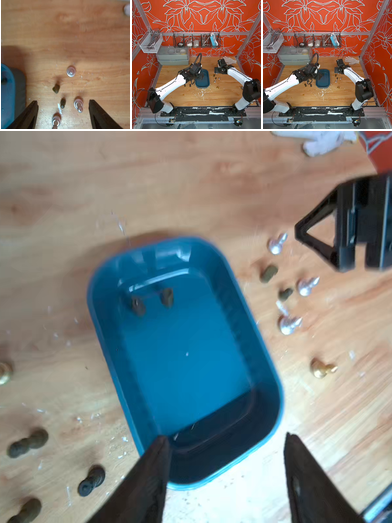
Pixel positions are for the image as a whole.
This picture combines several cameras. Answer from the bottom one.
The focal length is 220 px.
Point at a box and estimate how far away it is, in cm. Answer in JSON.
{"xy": [184, 362], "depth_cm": 29.6}
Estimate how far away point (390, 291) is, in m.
0.421
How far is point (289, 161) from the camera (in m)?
0.429
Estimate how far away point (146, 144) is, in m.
0.360
